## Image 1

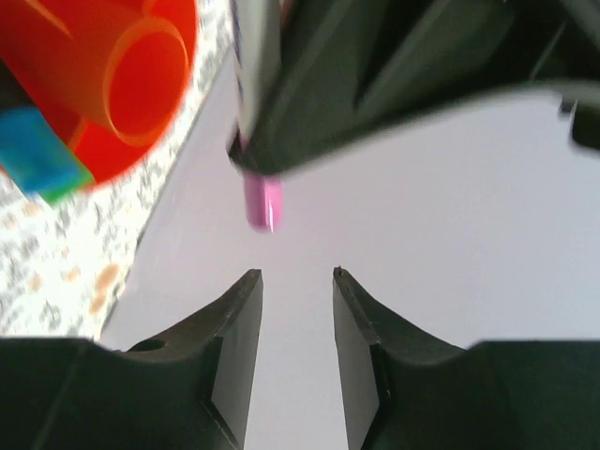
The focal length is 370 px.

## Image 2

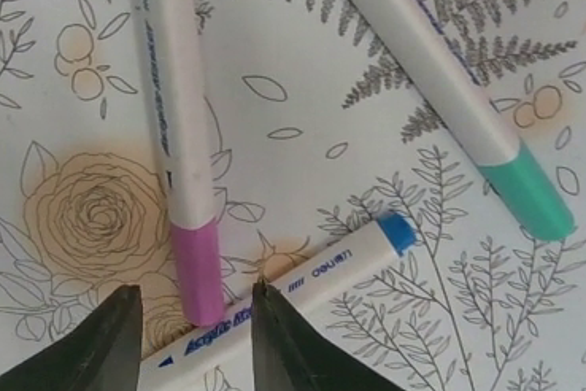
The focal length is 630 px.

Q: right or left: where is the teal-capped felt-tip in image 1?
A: left
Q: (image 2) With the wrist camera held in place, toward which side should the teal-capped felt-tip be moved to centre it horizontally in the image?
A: left
